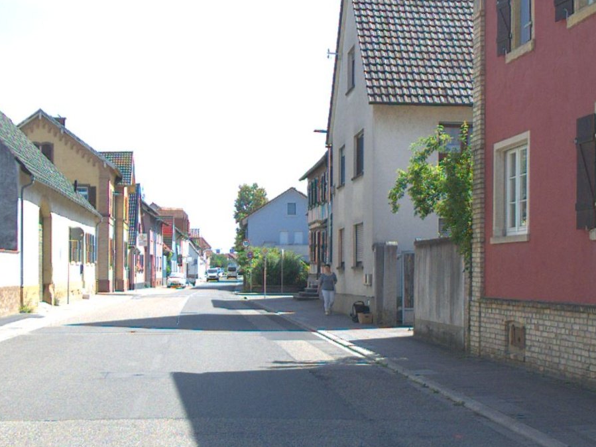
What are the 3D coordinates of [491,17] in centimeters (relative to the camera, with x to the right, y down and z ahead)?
(327, -331, 1824)

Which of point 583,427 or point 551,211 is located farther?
point 551,211

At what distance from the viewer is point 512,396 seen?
12559 millimetres

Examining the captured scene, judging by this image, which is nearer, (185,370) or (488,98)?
(185,370)

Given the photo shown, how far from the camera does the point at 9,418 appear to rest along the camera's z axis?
10912 millimetres

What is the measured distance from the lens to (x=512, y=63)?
668 inches

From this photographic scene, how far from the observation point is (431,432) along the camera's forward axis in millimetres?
10223

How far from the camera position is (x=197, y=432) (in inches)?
388

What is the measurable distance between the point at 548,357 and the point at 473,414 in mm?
3747

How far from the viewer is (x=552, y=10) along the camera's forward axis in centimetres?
1545

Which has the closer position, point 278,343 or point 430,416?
point 430,416

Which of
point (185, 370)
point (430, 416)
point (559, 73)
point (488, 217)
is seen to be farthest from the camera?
point (488, 217)

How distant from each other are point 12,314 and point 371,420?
24014 mm

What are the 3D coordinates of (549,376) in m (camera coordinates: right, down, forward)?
(3.47, 2.00, 14.74)

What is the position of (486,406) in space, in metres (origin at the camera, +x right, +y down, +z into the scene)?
(2.11, 1.95, 11.95)

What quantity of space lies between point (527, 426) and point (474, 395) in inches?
92.2

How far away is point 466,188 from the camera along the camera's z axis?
724 inches

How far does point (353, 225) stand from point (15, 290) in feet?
35.6

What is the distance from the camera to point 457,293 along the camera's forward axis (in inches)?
795

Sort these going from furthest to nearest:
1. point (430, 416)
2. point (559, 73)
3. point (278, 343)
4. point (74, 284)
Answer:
point (74, 284)
point (278, 343)
point (559, 73)
point (430, 416)

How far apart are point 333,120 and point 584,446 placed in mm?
29784

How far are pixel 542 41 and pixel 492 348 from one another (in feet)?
16.1

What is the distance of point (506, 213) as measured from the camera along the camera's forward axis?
17782 millimetres
